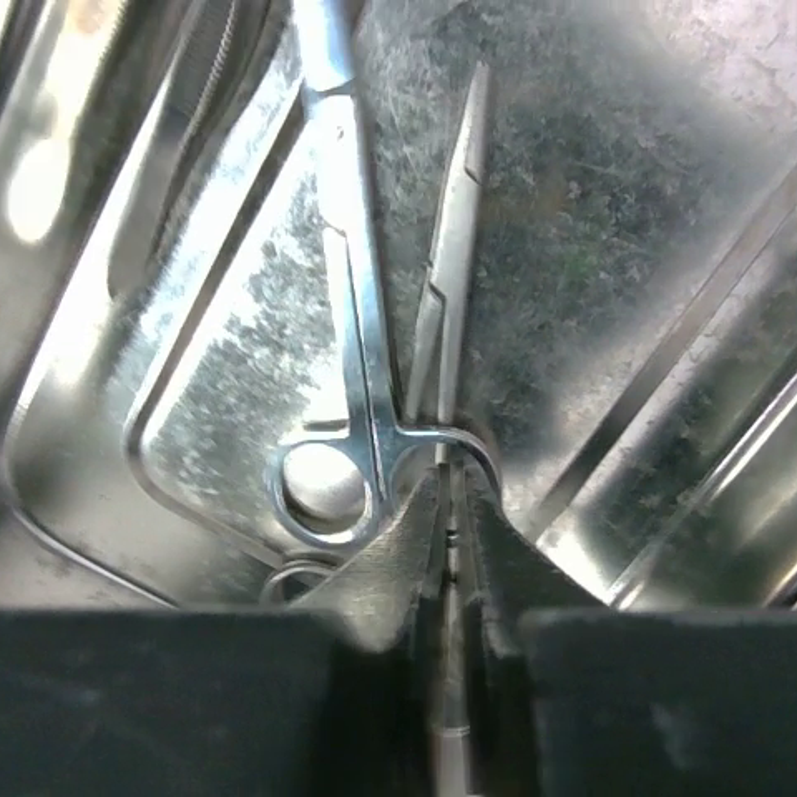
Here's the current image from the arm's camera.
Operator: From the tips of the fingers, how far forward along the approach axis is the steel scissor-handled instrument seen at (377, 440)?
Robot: 0.5 in.
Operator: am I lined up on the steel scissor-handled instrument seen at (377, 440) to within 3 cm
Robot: Yep.
